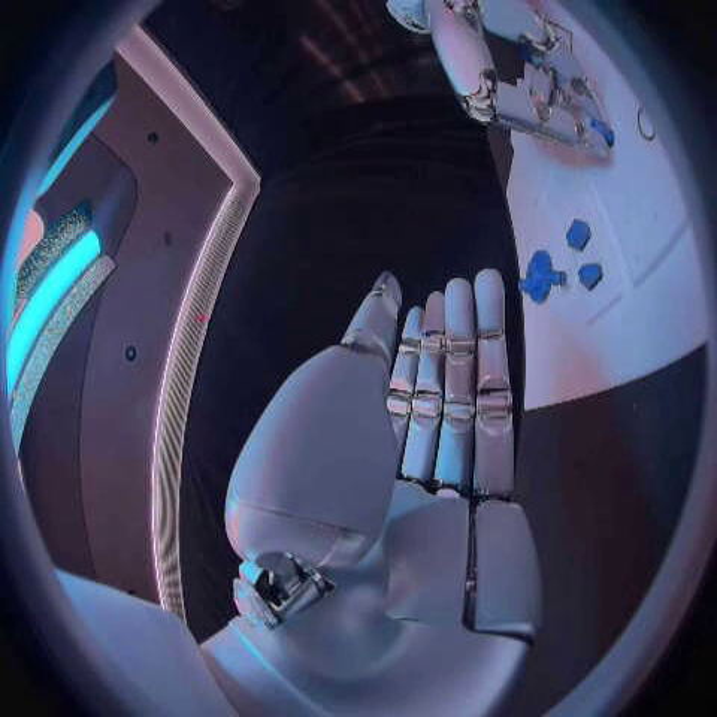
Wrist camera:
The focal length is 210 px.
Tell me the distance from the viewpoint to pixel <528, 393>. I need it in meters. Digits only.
0.238
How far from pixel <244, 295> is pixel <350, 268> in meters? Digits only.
0.642
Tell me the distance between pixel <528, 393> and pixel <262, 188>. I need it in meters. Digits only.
1.875
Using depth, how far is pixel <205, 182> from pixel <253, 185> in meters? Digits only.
0.407
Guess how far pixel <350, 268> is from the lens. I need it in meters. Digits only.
0.750
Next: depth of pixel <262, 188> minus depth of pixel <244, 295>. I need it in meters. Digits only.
0.323
